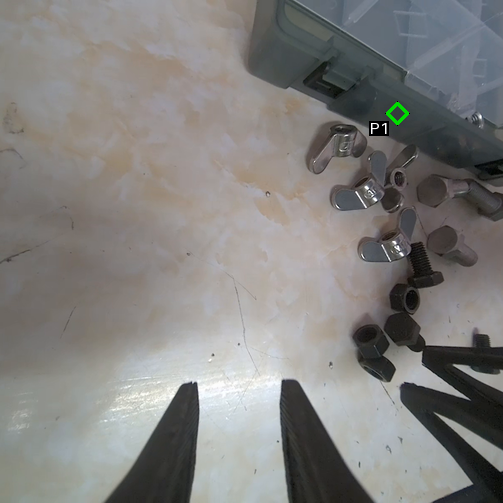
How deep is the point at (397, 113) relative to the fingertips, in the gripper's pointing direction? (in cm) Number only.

14.8

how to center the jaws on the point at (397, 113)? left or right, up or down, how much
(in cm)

11.3 right, 7.5 up

